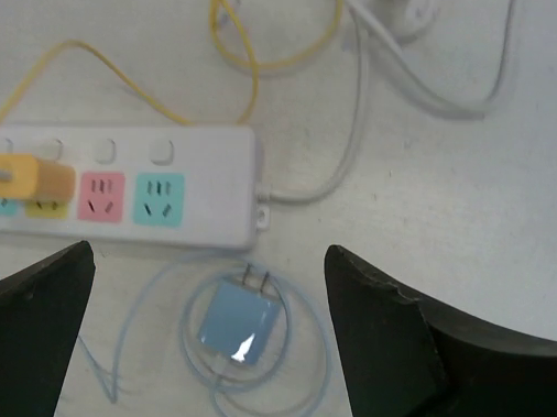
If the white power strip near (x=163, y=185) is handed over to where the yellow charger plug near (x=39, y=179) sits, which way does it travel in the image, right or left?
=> left
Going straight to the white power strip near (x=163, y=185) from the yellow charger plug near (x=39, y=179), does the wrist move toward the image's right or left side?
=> right
